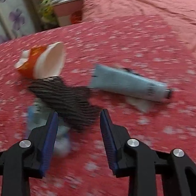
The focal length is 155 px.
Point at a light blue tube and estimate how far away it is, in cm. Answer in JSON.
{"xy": [130, 84], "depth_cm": 19.1}
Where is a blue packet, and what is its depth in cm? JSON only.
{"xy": [35, 116], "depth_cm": 17.8}
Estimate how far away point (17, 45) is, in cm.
42.6
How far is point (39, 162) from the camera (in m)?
0.068
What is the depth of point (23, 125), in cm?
20.9
